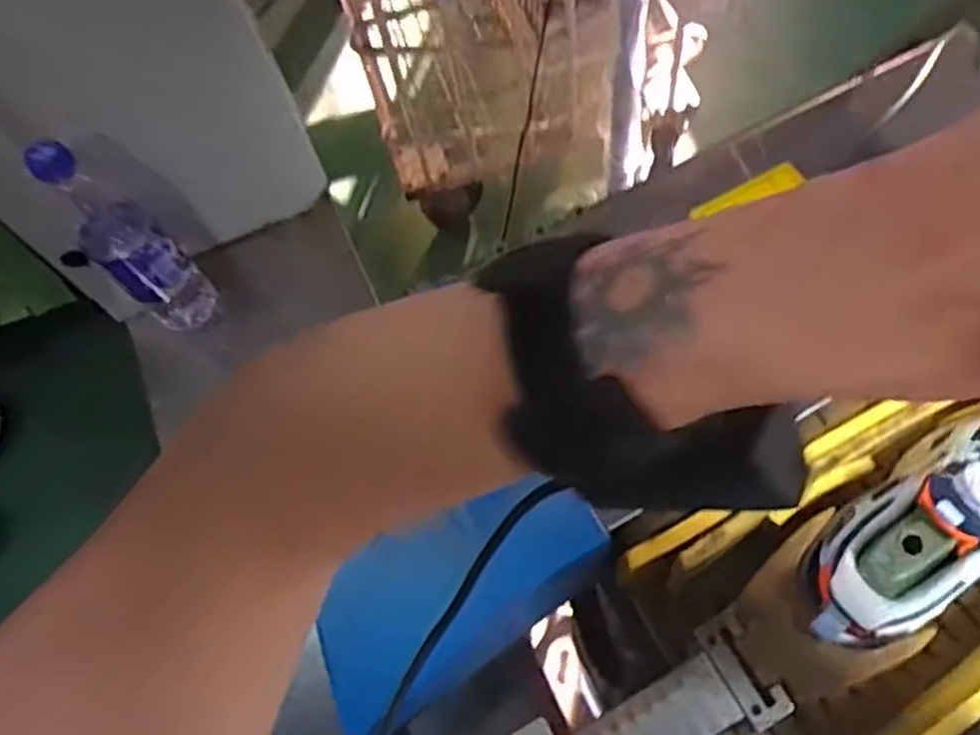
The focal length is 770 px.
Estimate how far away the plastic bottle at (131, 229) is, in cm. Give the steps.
Endpoints: (23, 152), (215, 314)
True size ≈ 21.3 cm
Size in the image = √((215 - 23)² + (314 - 152)²) = 251 px
Distance from the camera = focal length × true size / size in the image = 770 × 21.3 / 251 = 65.3 cm
